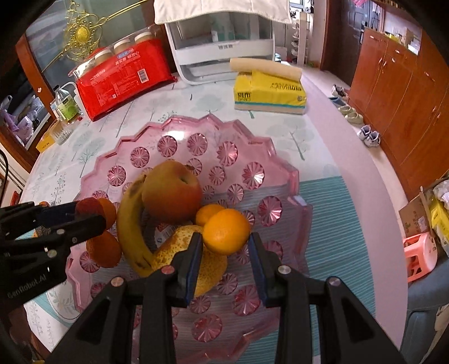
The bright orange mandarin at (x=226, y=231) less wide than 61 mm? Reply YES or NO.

YES

